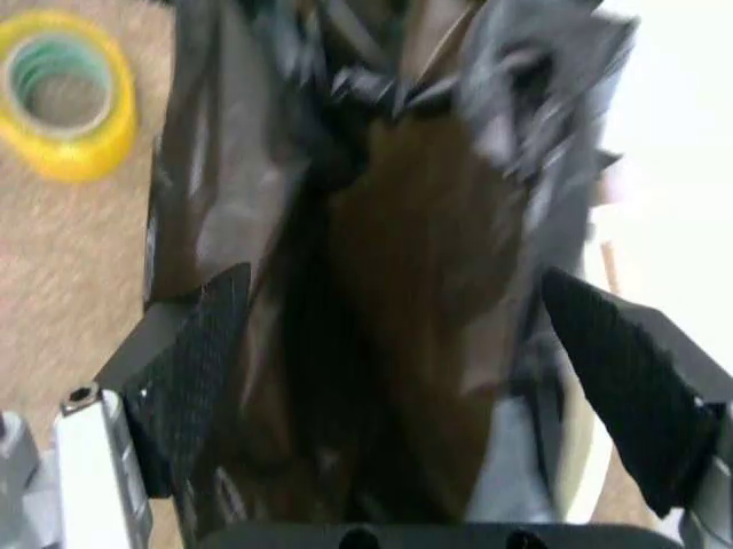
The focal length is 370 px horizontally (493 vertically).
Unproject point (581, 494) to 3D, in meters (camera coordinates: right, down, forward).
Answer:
(0.143, 0.108, 0.244)

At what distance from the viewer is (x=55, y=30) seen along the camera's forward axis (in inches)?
14.55

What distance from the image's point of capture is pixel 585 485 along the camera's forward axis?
0.24 meters

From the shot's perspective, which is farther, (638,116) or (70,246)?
(638,116)

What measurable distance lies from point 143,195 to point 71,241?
76 mm

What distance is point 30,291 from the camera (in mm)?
352

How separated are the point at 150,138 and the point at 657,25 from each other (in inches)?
25.68

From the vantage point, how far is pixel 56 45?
0.38 m

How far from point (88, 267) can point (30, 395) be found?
0.10 meters

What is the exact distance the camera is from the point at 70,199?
0.38 metres

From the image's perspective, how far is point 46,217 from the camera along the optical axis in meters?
0.37

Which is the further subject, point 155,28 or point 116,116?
point 155,28

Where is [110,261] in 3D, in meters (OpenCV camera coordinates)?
(-0.267, -0.013, 0.385)

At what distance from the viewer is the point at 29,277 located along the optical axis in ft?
1.16

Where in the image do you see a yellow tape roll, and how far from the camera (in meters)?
(69, 96), 0.396 meters

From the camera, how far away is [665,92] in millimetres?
593

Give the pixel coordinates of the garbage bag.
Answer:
[389, 263]

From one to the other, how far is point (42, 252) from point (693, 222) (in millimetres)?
888
